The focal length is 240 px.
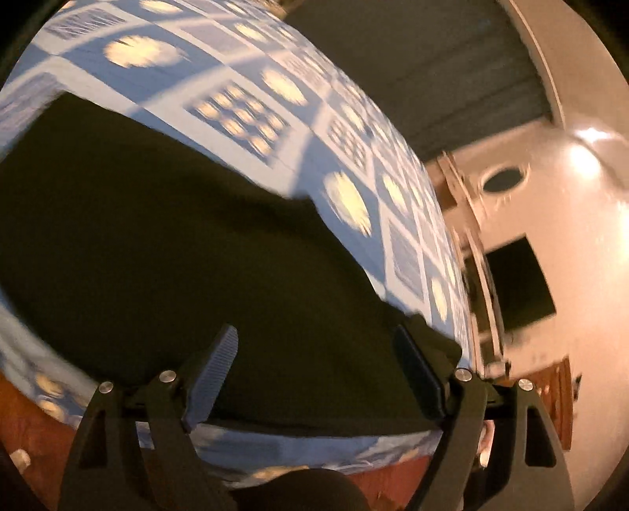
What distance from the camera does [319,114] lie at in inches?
20.21

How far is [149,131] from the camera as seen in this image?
17.7 cm

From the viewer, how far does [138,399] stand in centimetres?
5.9

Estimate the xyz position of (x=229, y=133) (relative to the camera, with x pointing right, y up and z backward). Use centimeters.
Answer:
(-11.2, 17.1, -27.1)

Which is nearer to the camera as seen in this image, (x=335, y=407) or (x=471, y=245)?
(x=335, y=407)

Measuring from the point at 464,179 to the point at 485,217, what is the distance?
66.0 cm

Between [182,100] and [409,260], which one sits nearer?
[182,100]

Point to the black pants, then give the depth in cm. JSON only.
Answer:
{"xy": [165, 235], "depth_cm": 16.4}

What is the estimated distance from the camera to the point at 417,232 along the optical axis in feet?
2.329

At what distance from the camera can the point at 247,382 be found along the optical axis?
171 mm

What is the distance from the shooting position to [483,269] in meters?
1.797

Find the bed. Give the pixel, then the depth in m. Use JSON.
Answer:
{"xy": [244, 79], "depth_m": 0.348}

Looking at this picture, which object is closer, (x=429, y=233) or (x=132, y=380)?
(x=132, y=380)

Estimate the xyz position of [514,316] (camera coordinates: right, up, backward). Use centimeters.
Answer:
(157.2, -41.8, -138.1)

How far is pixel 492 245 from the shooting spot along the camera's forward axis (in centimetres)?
203.1

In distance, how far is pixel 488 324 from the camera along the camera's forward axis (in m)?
1.485

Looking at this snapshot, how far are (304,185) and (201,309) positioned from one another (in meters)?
0.244

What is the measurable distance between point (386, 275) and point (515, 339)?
1.953 metres

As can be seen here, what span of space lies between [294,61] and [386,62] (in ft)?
7.354
